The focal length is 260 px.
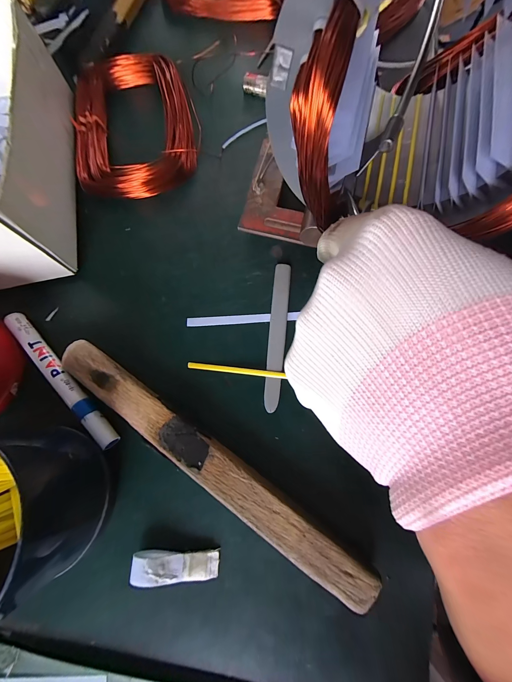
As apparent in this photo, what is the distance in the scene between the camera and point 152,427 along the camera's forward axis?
19.2 cm

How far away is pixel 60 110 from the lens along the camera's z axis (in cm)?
26.0

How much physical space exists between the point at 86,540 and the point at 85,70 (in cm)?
45.9

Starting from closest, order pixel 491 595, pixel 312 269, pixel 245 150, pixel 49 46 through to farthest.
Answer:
pixel 491 595 → pixel 312 269 → pixel 245 150 → pixel 49 46

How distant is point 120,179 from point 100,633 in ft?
1.190

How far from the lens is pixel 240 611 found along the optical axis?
7.23 inches

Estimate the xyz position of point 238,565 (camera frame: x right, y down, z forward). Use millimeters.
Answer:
(-13, 164, 189)

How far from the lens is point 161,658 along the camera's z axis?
175 mm

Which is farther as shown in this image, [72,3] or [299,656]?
[72,3]

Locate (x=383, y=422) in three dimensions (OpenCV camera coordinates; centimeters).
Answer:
(5.0, 3.2, 10.2)

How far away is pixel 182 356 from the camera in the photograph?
0.735 feet

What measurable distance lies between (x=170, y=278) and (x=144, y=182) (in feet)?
0.324

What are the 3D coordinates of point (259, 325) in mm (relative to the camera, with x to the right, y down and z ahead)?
(3, -13, 231)

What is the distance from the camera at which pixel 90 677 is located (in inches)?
6.71

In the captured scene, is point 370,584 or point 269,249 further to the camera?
point 269,249

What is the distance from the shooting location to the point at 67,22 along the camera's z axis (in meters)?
0.332

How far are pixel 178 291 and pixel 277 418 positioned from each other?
145 mm

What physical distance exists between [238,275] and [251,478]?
0.560ft

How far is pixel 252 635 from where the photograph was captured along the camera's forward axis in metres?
0.180

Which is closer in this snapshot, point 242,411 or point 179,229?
point 242,411

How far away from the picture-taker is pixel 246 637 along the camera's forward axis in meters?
0.179

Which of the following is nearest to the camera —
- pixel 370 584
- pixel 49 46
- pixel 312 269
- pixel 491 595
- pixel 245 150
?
pixel 491 595

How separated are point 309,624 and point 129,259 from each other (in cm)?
32.4
